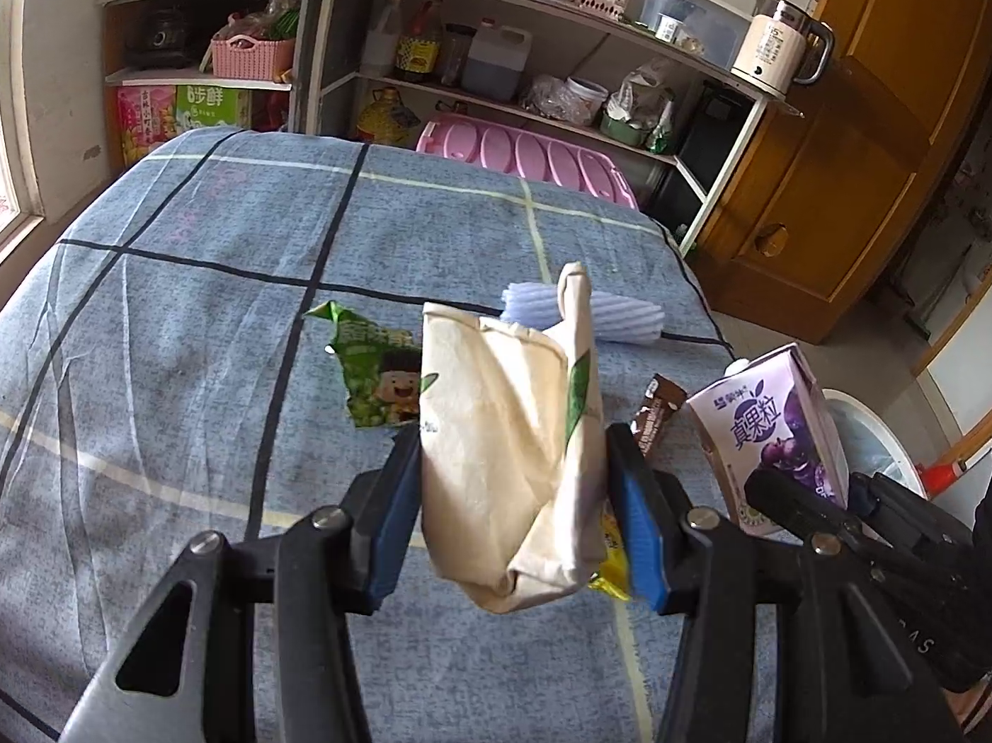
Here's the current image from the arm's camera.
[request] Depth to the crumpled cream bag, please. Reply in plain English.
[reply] I'd say 9.9 cm.
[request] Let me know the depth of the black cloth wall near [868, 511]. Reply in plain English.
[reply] I'd need a view that shows the black cloth wall, and this one doesn't.
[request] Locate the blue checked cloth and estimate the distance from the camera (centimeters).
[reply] [166, 343], 18.9 cm
